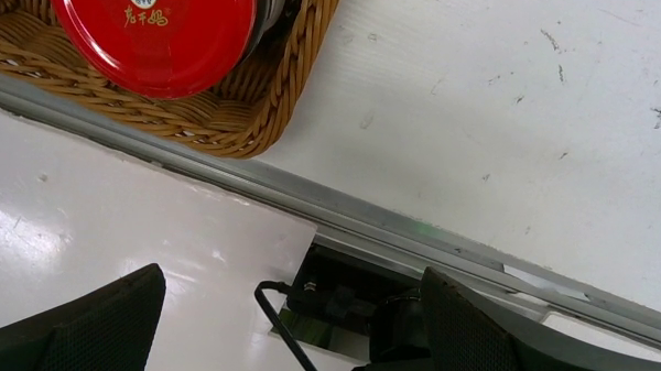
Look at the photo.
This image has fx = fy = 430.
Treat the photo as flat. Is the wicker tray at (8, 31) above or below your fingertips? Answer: Above.
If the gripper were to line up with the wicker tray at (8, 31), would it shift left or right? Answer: Left.
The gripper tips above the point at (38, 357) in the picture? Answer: Yes.
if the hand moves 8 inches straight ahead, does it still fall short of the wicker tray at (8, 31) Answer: No.
